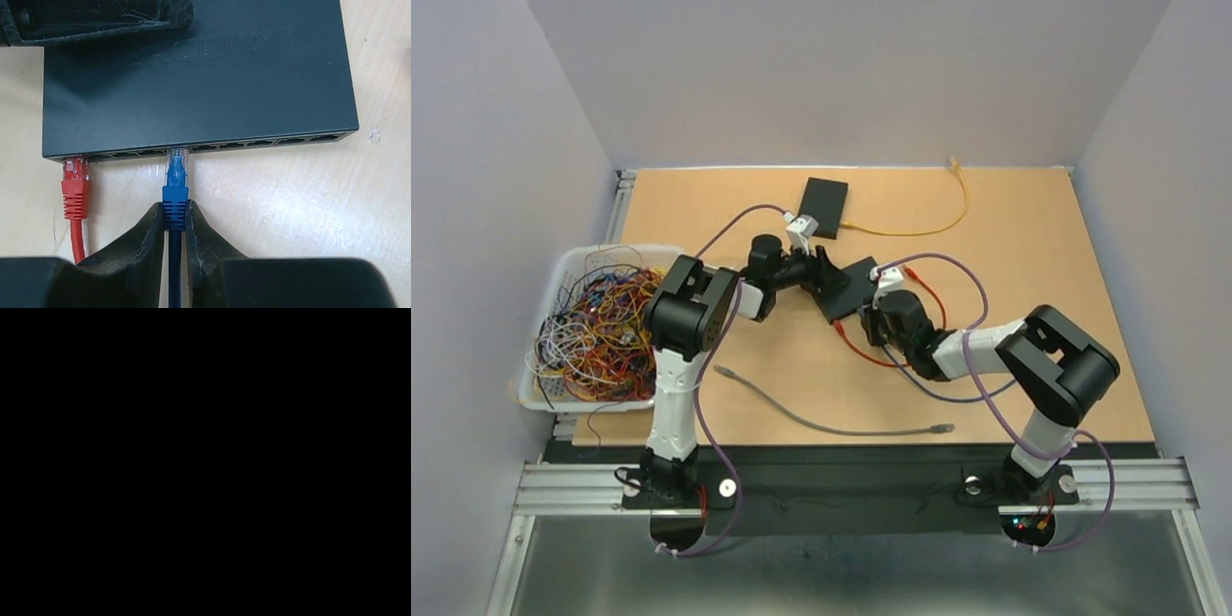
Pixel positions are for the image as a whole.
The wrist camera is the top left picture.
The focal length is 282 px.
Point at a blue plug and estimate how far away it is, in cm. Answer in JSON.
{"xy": [175, 186], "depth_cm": 14.3}
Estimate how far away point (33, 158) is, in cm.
17.6
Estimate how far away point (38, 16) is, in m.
0.116
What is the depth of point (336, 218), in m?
0.148
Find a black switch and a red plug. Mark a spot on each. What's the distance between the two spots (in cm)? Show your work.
Black switch: at (198, 79), depth: about 14.2 cm
Red plug: at (75, 186), depth: about 14.8 cm
Gap across the image: about 8.5 cm
Depth gap = 14.8 - 14.2 = 0.6 cm
Straight-line distance = sqrt(gap across the image^2 + depth gap^2) = sqrt(8.5^2 + 0.6^2) = 8.5 cm
